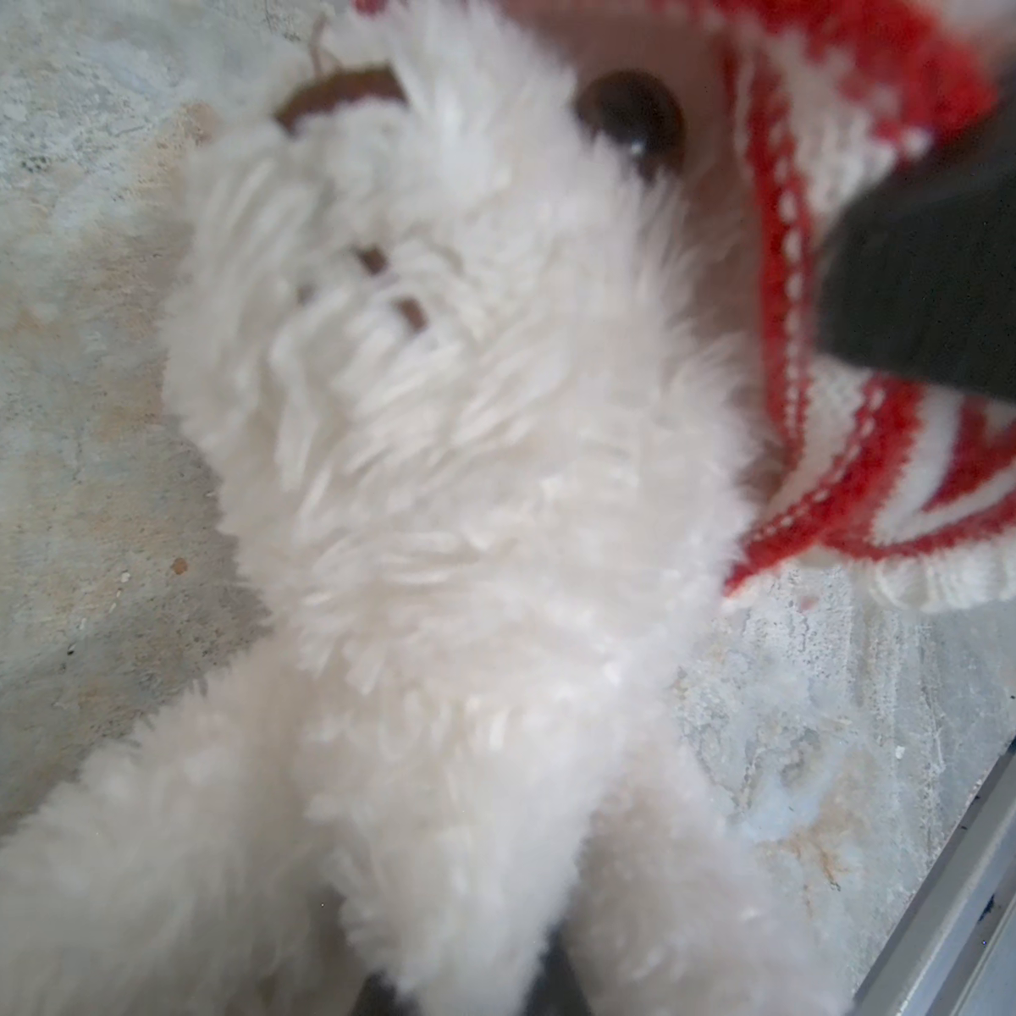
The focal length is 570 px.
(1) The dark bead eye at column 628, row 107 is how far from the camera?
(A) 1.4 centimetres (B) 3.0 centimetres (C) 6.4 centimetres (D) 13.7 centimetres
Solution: C
